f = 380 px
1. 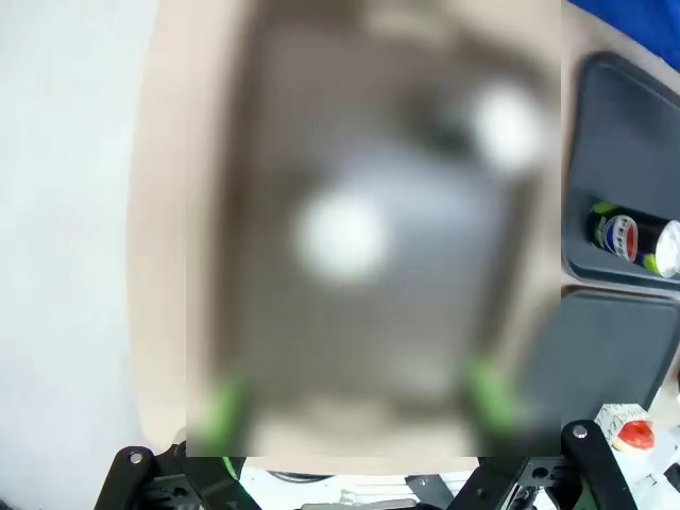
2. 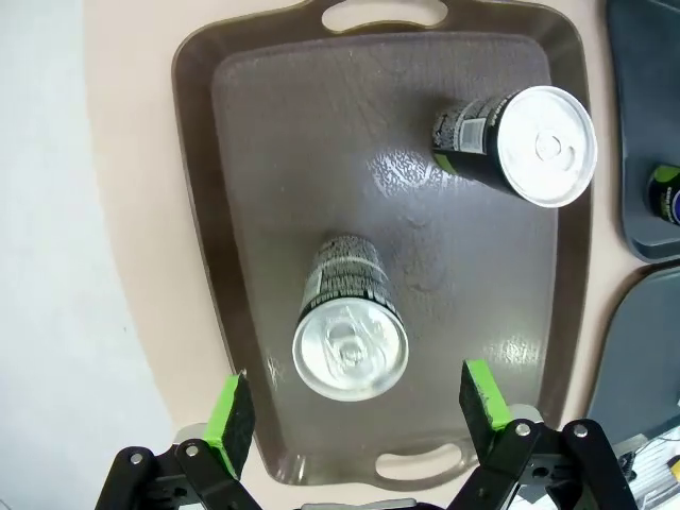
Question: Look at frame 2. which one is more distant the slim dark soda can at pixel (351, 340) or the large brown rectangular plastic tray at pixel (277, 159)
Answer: the large brown rectangular plastic tray

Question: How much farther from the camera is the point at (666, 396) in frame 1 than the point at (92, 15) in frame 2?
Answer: 31.1 cm

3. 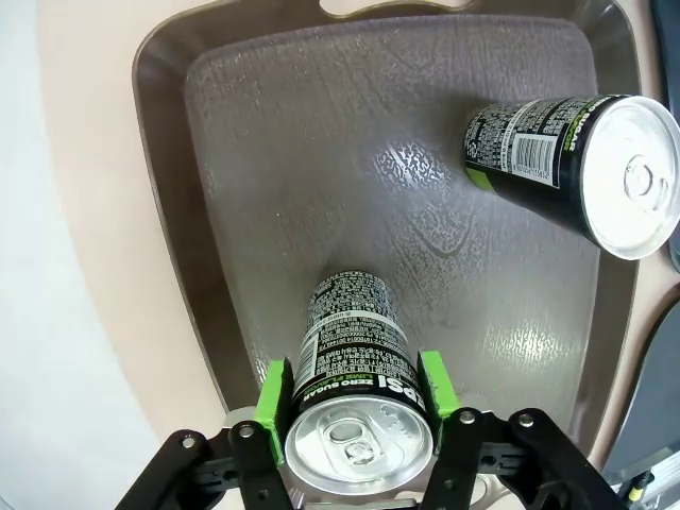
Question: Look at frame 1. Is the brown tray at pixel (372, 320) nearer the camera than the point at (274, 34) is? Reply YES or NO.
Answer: NO

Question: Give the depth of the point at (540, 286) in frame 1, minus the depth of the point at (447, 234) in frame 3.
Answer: 16.7 cm

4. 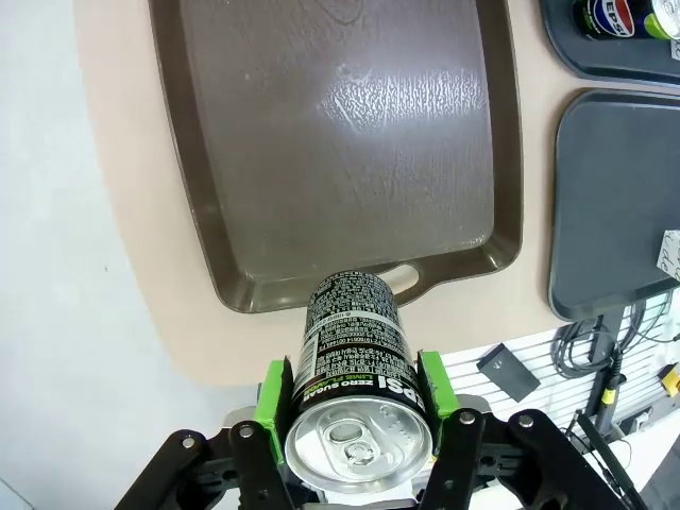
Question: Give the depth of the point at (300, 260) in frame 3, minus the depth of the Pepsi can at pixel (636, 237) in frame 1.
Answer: -6.7 cm

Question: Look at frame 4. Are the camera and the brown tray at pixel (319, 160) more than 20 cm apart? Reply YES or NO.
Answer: YES

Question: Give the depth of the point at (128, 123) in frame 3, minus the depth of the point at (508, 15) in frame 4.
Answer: -6.0 cm

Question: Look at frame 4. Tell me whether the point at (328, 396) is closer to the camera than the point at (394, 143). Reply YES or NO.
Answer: YES

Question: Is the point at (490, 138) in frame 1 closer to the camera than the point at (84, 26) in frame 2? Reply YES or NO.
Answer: NO

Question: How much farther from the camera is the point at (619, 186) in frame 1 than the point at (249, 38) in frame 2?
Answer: 14.6 cm

